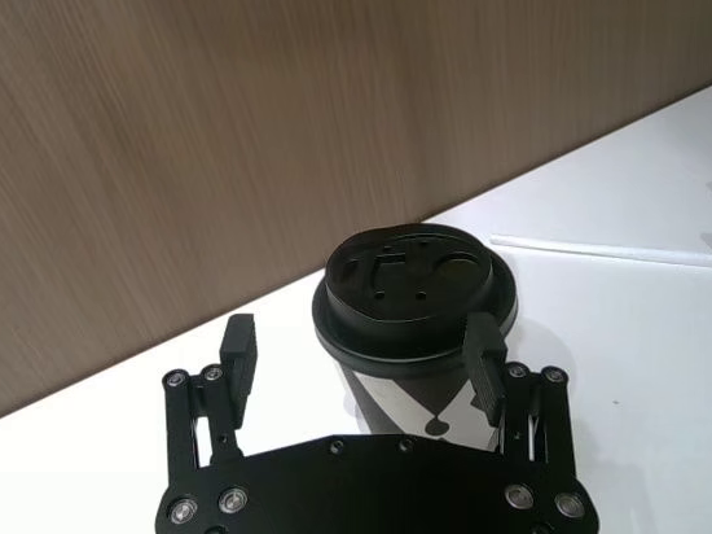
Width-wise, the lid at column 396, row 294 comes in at 8.0 centimetres.
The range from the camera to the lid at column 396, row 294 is 19.2 centimetres.
